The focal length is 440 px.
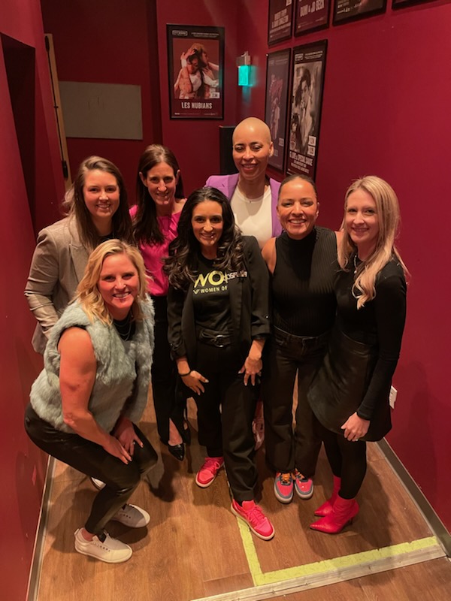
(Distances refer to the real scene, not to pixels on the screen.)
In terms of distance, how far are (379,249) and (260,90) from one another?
325 cm

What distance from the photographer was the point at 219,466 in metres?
2.37

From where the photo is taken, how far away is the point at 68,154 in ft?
16.5

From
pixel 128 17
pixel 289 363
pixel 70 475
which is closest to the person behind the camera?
pixel 289 363

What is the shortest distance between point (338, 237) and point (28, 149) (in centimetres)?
236

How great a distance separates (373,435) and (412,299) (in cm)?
74

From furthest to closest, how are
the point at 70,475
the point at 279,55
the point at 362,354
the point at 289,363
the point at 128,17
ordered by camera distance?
1. the point at 128,17
2. the point at 279,55
3. the point at 70,475
4. the point at 289,363
5. the point at 362,354

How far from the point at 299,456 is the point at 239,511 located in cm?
39

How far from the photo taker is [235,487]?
2.11m

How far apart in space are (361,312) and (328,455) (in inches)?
34.1

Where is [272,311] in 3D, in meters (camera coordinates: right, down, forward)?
(0.21, 0.05, 1.94)

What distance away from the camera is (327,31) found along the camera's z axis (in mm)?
2697

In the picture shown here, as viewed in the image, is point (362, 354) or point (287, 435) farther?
point (287, 435)

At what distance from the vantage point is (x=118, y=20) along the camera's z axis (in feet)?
15.3

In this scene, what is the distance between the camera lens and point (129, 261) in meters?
1.51

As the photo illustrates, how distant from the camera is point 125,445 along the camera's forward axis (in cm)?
178

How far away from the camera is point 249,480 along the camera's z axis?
2109 millimetres

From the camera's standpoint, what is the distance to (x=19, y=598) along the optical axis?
1603 millimetres

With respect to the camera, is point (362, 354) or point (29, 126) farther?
point (29, 126)

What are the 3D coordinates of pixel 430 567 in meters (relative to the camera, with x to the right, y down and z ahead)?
(0.89, 1.16, 1.91)

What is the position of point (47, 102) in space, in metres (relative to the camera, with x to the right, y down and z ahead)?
(-1.27, -1.42, 3.15)

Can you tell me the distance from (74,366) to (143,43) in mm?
4570

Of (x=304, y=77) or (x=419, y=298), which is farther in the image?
(x=304, y=77)
